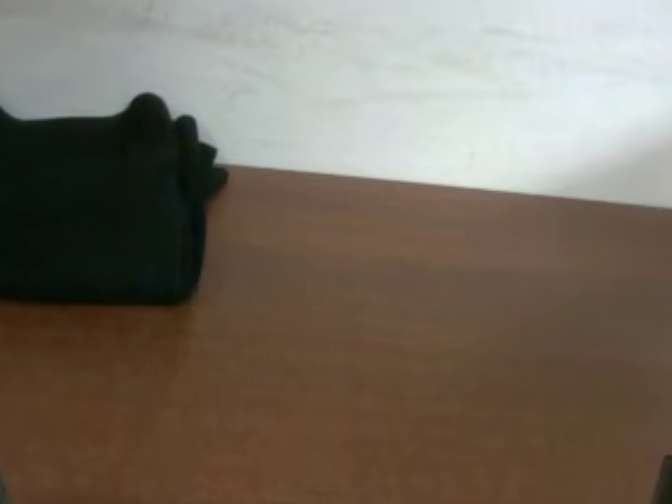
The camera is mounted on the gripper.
How far away does pixel (394, 19) sit from the point where this was shot in mm? Leave out the unit.
Answer:
567
How far away does pixel (156, 498) sit from the point where this was shot in mm? Leave out the unit.
Answer:
296
How far away does pixel (234, 248) sit from the point where this was shot in mm? Leave out the unit.
Answer:
496
How far away does pixel (505, 91) sit from the point where this was shot in mm? Leave out the unit.
Answer:
597
How far away does pixel (535, 46) sit from the point where this was shot in mm? Leave out the unit.
Answer:
577
How far away does pixel (576, 455) sit from the point where this was shot in mm? Leave out the unit.
Answer:
348
camera to pixel (144, 218) distance pls
I need it in mm. Leave out the unit.
Answer:
460
